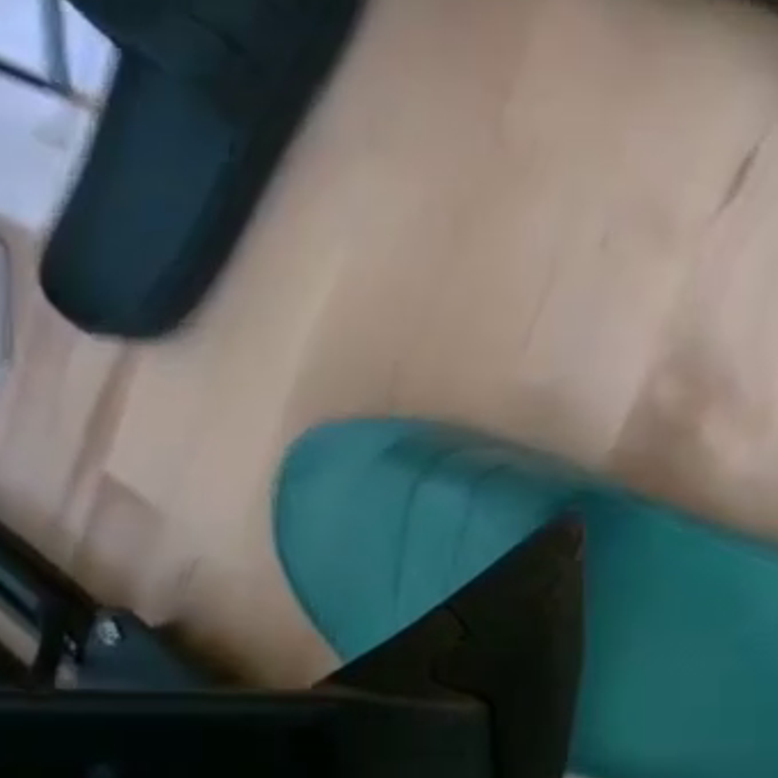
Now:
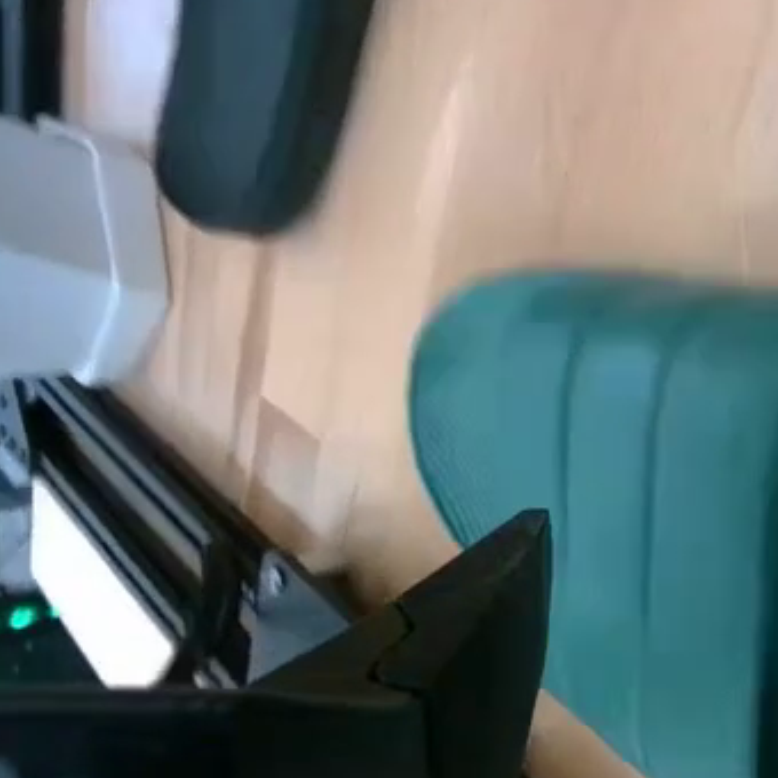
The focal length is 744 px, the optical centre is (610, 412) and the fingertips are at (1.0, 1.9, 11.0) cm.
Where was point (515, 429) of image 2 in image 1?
[368, 535]
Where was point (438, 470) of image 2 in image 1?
[294, 553]
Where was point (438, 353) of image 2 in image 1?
[305, 462]
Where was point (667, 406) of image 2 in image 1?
[469, 527]
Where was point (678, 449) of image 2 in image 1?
[474, 557]
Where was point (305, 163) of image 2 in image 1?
[188, 296]
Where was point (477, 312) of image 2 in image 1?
[345, 436]
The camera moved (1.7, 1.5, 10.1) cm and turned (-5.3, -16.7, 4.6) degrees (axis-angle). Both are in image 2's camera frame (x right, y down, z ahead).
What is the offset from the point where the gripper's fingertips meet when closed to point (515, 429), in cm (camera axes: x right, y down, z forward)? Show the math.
Same point in image 1: (368, 535)
Lens distortion: small
Corrected for the turn = (368, 535) rotated by (5.3, 16.7, -4.6) degrees = (601, 470)
Disparity in x = 601 − 515 = 86 px
Pixels from centre = 601 − 610 = -9 px
Depth = (focal length × move right − pixels from centre × move ahead) / disparity = (744 × 1.7 − (-9) × 10.1) / 86 = (1264.8 − (-90.9)) / 86 = 1355.7 / 86 = 15.8 cm
Right of the camera = (x − centre x) × depth / focal length = (515 − 610) × 15.8 / 744 = -2.0 cm
Down from the camera = (y − centre y) × depth / focal length = (429 − 412) × 15.8 / 744 = 0.4 cm
Offset = (right, down, depth) − fingertips = (-2.0, 0.4, 15.8) − (1.0, 1.9, 11.0) = (-3.0, -1.5, 4.8) cm
Between the fingers? no
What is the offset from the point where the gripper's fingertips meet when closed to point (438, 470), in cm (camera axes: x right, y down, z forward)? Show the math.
Same point in image 1: (294, 553)
Lens distortion: small
Corrected for the turn = (294, 553) rotated by (5.3, 16.7, -4.6) degrees = (538, 489)
Disparity in x = 538 − 438 = 100 px
Pixels from centre = 538 − 610 = -72 px
Depth = (focal length × move right − pixels from centre × move ahead) / disparity = (744 × 1.7 − (-72) × 10.1) / 100 = (1264.8 − (-727.2)) / 100 = 1992 / 100 = 19.9 cm
Right of the camera = (x − centre x) × depth / focal length = (438 − 610) × 19.9 / 744 = -4.6 cm
Down from the camera = (y − centre y) × depth / focal length = (470 − 412) × 19.9 / 744 = 1.6 cm
Offset = (right, down, depth) − fingertips = (-4.6, 1.6, 19.9) − (1.0, 1.9, 11.0) = (-5.6, -0.3, 8.9) cm
Between the fingers? no
